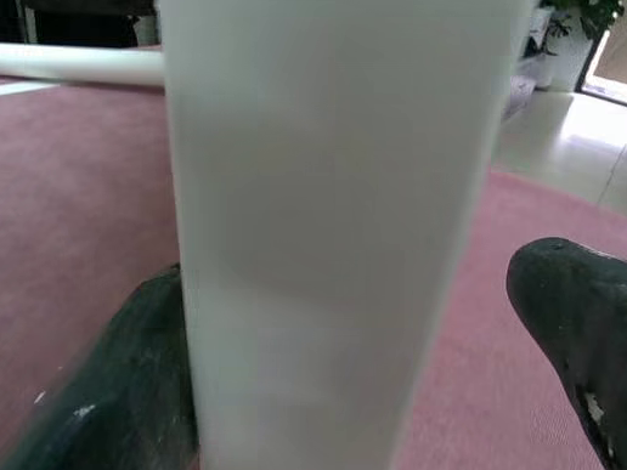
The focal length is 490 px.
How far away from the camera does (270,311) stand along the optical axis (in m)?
0.064

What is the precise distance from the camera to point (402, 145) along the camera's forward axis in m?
0.055

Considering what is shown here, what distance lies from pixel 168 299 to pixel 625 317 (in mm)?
64

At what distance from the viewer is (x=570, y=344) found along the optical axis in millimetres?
78

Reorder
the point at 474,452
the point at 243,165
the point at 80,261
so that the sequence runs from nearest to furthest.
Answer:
1. the point at 243,165
2. the point at 474,452
3. the point at 80,261

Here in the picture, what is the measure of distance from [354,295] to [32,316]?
0.925ft

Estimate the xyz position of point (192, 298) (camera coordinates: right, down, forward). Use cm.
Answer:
(-1.6, 0.8, 6.4)

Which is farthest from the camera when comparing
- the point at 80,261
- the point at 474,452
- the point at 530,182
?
the point at 530,182

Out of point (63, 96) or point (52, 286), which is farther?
point (63, 96)

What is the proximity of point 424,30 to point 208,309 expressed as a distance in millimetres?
42

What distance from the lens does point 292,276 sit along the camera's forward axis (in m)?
0.061

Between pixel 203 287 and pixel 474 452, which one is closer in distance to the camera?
pixel 203 287

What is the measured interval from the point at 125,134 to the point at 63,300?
0.952ft

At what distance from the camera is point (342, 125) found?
0.179 feet

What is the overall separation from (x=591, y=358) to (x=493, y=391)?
217 millimetres

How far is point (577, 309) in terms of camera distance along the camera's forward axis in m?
0.076

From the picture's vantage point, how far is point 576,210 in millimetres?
455

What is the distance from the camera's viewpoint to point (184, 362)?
6.9 cm

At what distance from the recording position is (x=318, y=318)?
0.210 feet

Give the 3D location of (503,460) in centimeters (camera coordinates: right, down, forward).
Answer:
(9.3, 11.1, 23.8)

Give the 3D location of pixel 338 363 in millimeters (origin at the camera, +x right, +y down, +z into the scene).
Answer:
(3, 18, 68)

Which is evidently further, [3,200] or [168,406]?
[3,200]
